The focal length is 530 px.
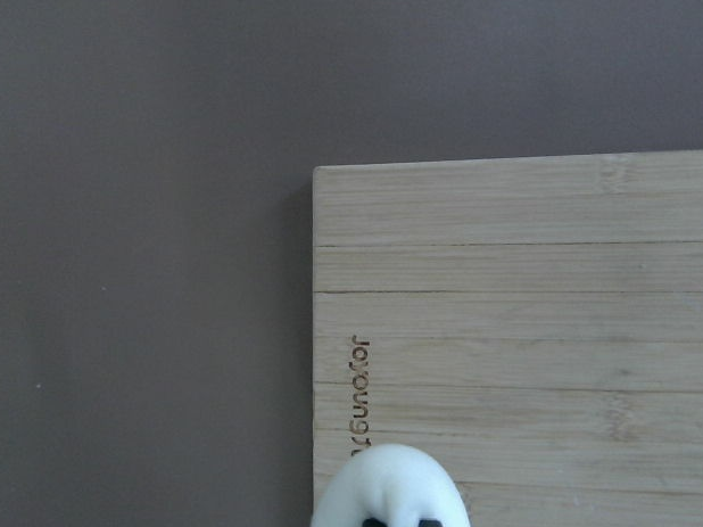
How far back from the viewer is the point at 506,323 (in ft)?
0.823

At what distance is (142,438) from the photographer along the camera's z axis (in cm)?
29.6

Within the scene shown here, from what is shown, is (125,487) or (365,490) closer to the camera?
(365,490)

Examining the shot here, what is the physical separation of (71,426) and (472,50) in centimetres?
30.5

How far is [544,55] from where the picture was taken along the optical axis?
26.8cm

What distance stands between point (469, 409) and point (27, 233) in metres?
0.269

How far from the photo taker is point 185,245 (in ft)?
0.969

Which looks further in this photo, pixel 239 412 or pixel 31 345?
pixel 31 345

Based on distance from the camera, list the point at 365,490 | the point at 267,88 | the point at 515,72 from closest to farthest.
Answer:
the point at 365,490 → the point at 515,72 → the point at 267,88

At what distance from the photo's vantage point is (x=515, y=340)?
250 mm

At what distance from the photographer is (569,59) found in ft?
0.872

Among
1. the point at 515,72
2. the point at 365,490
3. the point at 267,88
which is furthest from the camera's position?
the point at 267,88

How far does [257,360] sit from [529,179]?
0.554ft

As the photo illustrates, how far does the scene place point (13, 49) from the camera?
317mm

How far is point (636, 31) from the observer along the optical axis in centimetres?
26.1

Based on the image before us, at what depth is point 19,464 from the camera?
308 millimetres

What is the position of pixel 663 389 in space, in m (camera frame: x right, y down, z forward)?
(0.143, 0.058, 0.239)

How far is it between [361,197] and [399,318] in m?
0.063

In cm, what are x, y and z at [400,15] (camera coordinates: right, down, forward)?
(2.6, -13.3, 28.0)

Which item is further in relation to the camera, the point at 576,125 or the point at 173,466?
the point at 173,466

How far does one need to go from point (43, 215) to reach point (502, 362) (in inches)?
10.64

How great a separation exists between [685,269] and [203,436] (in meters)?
0.258

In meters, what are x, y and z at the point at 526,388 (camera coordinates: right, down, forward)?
(0.083, 0.059, 0.248)
